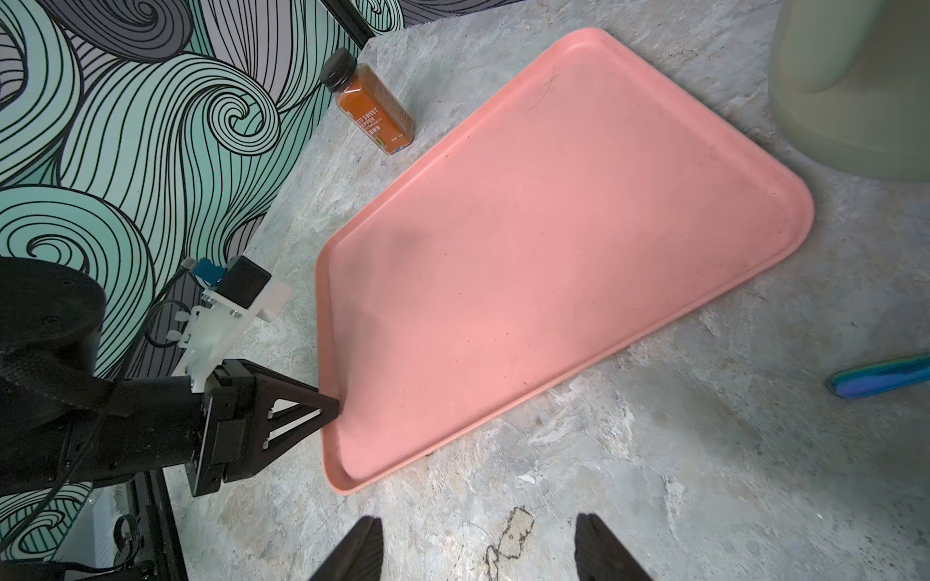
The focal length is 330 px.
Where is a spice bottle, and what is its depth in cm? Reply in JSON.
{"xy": [376, 109], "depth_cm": 36.9}
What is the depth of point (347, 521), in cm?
27.4
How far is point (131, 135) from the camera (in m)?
0.464
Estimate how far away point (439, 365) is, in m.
0.270
